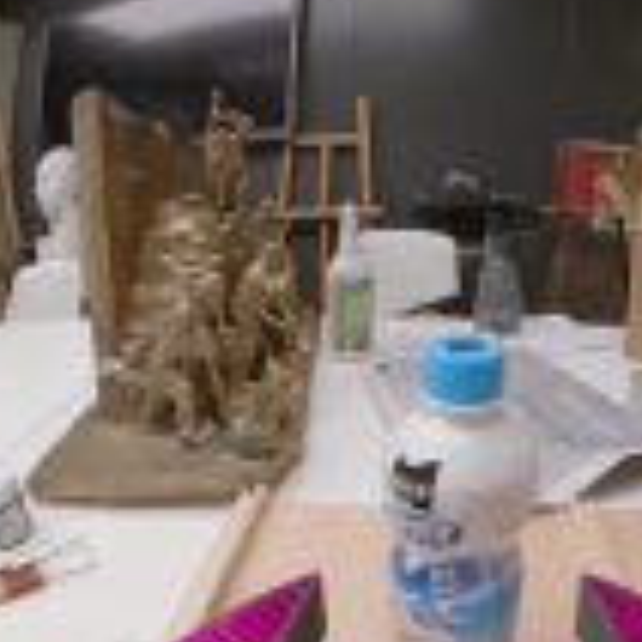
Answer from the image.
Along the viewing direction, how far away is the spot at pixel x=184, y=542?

0.404 metres

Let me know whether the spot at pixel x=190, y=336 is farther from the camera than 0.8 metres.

no

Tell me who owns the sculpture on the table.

I can't tell from the photo who owns the sculpture.

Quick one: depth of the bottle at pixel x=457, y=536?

0.181 metres

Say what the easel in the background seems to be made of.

The easel seems to be made of wood.

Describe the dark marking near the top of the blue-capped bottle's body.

A black shape resembling a cat's head

